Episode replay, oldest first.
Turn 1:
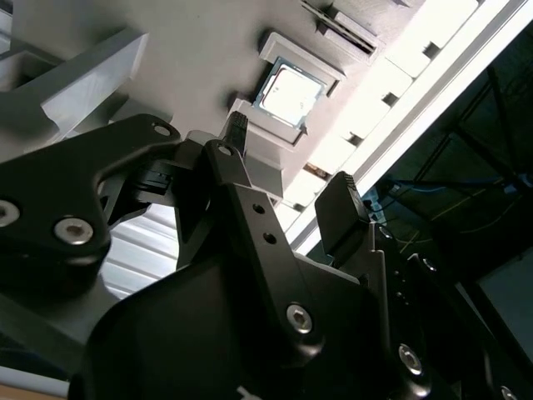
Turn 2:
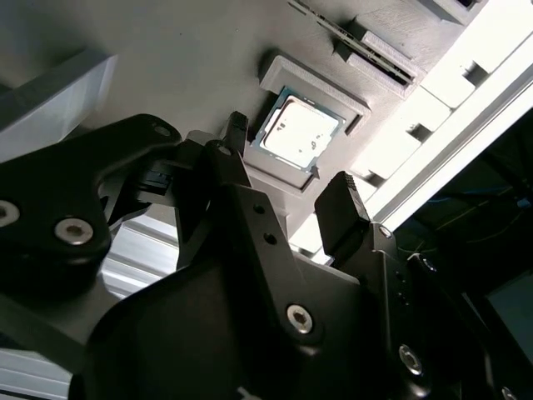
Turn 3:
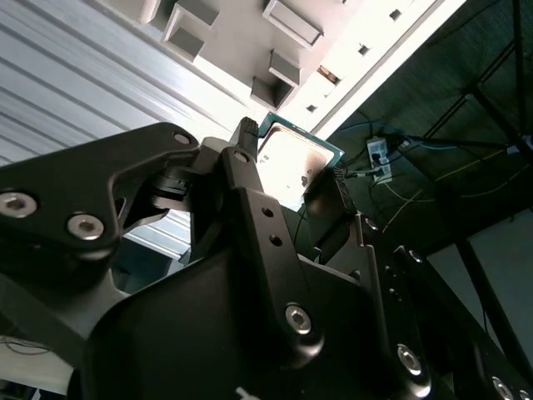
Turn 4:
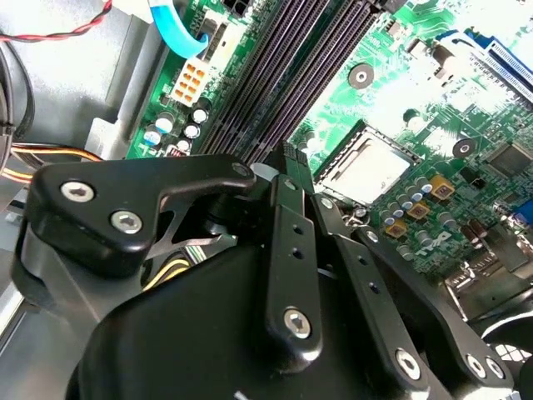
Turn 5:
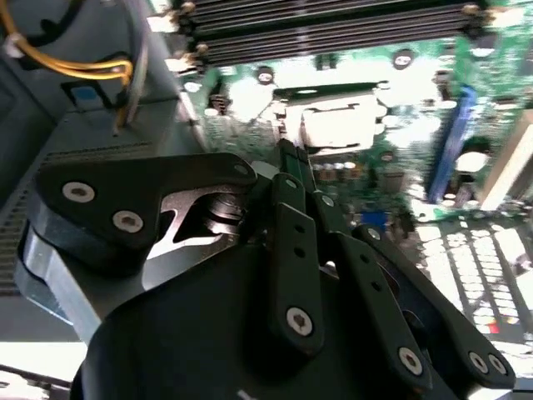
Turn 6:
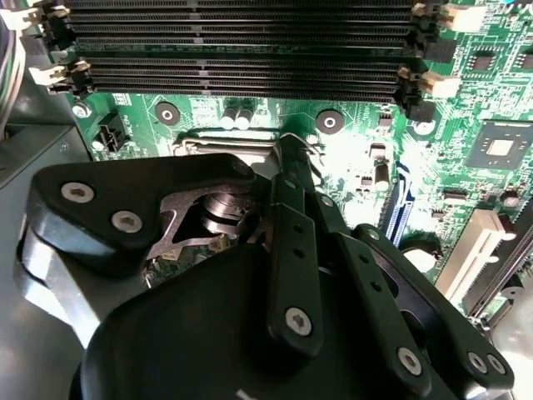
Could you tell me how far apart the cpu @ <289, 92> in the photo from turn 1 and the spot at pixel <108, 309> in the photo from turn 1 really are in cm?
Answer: 18.7 cm
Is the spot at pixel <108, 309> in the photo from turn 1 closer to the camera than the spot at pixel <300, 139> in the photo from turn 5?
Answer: yes
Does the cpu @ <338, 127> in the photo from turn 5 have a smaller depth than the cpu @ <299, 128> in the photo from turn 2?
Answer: no
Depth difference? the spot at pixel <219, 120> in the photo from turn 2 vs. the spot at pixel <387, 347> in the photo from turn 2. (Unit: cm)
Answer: 11.3 cm
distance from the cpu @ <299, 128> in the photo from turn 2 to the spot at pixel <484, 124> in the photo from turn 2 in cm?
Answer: 11.5 cm
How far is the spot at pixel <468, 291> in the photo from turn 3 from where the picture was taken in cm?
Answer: 147.5 cm
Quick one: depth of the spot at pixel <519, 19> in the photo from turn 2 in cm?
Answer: 16.3 cm
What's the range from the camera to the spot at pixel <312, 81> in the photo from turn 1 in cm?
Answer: 21.7 cm
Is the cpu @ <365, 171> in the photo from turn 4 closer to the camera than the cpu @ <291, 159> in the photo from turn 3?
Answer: no
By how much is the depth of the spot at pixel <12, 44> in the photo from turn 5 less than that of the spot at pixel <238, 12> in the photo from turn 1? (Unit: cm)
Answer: 7.4 cm
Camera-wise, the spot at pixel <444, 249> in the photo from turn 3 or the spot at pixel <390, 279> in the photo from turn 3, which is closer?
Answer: the spot at pixel <390, 279> in the photo from turn 3
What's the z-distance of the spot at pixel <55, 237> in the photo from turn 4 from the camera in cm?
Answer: 6.7 cm
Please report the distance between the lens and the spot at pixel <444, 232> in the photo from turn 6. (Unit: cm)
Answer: 17.5 cm
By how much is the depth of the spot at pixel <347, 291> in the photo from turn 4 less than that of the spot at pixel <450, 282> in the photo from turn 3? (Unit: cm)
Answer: 149.8 cm
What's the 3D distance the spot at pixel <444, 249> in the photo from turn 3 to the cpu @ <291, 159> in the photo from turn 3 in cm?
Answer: 182.4 cm
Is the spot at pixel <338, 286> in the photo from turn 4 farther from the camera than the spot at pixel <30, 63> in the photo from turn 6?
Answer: no
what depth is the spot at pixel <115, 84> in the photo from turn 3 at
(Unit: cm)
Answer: 37.2 cm
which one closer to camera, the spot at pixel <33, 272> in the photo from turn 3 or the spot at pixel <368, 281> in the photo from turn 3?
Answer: the spot at pixel <33, 272> in the photo from turn 3
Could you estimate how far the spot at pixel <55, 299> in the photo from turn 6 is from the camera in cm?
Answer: 8.3 cm
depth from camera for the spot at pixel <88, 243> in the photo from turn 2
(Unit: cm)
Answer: 6.3 cm
